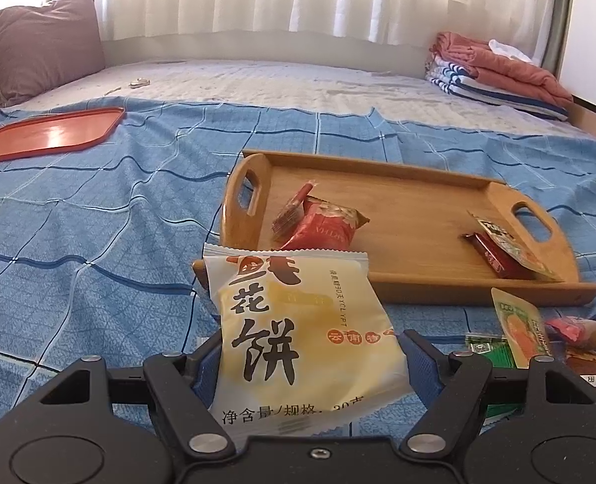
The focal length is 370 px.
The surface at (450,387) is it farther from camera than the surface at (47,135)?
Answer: nope
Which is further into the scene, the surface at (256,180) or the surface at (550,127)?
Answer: the surface at (550,127)
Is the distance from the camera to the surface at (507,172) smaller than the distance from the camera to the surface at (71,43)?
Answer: yep
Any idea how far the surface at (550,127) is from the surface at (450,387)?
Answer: around 1.333m
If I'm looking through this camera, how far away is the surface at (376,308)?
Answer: around 0.156m
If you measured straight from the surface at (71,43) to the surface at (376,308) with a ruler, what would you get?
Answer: around 1.607m
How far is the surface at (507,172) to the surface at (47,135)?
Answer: around 0.865m
